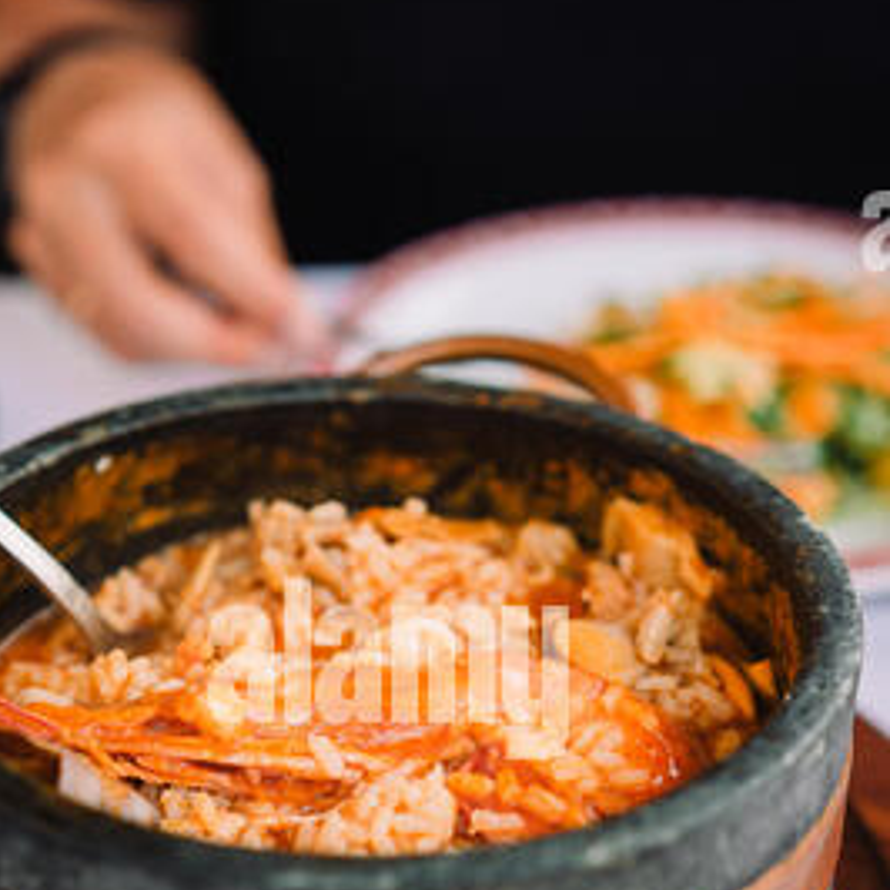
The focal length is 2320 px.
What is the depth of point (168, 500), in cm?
55.8
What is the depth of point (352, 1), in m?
0.952
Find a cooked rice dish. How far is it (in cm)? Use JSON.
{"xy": [393, 684], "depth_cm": 50.7}
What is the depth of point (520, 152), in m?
0.975
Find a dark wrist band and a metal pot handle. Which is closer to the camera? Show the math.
Dark wrist band: at (5, 112), depth ≈ 83.8 cm
Metal pot handle: at (506, 352), depth ≈ 57.9 cm
Comparison: 57.9 < 83.8
Closer to the camera: metal pot handle
